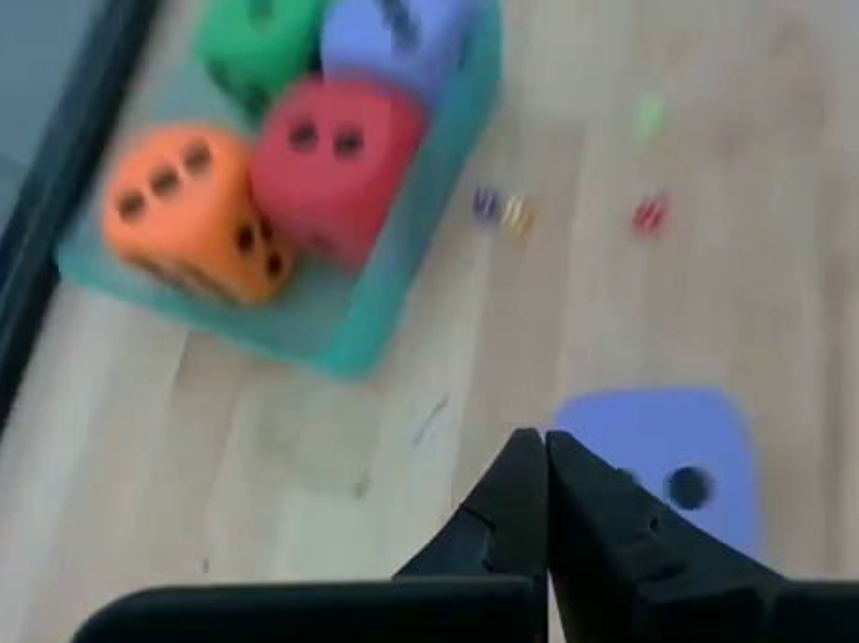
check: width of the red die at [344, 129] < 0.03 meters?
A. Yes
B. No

B.

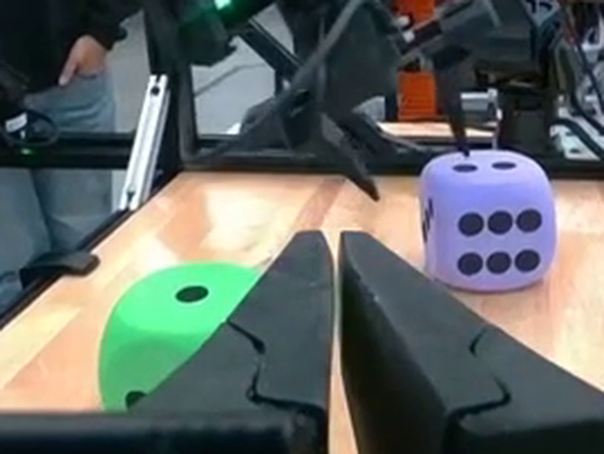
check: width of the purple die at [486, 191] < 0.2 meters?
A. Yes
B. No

A.

